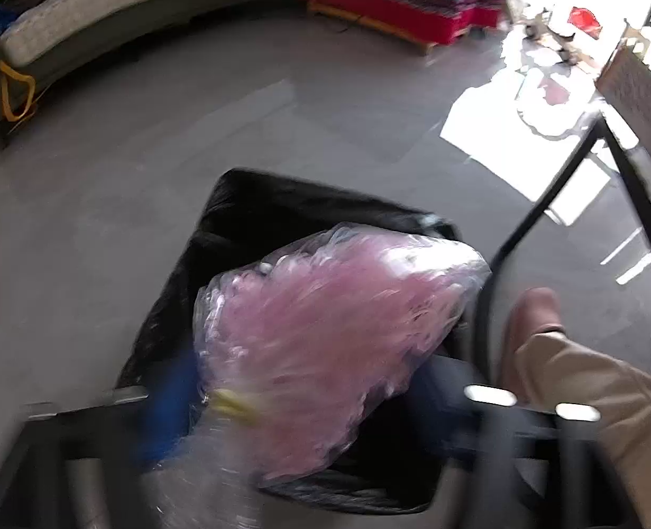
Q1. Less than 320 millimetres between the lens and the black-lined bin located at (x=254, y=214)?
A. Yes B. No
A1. B

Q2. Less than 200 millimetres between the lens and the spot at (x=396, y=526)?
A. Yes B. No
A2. B

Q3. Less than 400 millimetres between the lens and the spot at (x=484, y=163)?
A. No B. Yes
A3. A

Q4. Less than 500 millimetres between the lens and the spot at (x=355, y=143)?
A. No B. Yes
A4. A

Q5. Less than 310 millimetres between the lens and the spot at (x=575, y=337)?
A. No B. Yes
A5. A

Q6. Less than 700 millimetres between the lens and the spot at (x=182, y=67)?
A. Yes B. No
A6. B

